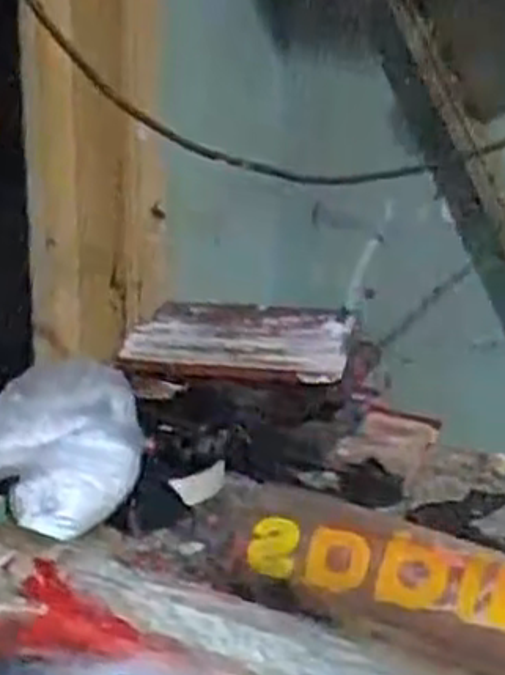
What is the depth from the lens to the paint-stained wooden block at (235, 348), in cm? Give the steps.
Edges: (125, 336), (349, 348)
Physical size across the line of sight ≈ 18.7 cm
Size in the image = √((349 − 125)² + (348 − 336)²) = 224 px
Focal length ≈ 1050 px
Depth = focal length × physical size ÷ size in the image = 1050 × 18.7 ÷ 224 = 87.7 cm
